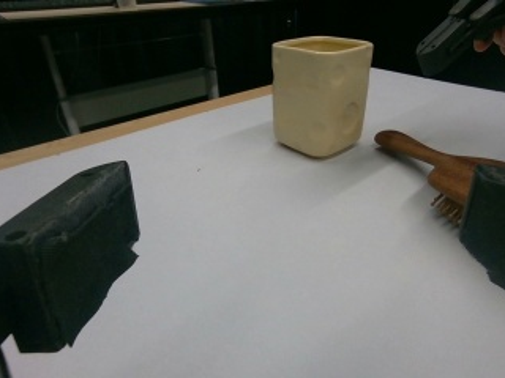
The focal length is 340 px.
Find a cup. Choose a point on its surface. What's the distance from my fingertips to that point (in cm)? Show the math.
Where the fingertips would meet: at (305, 208), depth ≈ 11.2 cm
Cup: at (322, 95), depth ≈ 32.0 cm
Ahead = object depth - fingertip depth = 32.0 - 11.2 = 20.8 cm
Right of the fingertips ≈ 3.6 cm
Down from the fingertips ≈ -9.4 cm
Total distance = sqrt(ahead^2 + right^2 + down^2) = sqrt(20.8^2 + 3.6^2 + (-9.4)^2) = 23.1 cm
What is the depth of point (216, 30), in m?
1.951
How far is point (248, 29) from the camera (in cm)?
209.0
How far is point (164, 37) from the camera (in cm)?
188.9
